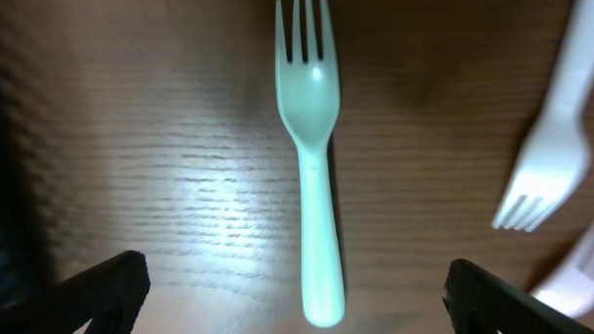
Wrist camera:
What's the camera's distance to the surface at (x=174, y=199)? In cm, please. 15.5 centimetres
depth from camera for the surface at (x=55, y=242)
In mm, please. 165 millimetres
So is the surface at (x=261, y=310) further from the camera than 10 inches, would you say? no
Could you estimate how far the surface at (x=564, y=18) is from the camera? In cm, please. 12.3 centimetres
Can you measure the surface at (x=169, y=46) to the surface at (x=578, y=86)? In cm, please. 16.6 centimetres
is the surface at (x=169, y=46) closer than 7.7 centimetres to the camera no
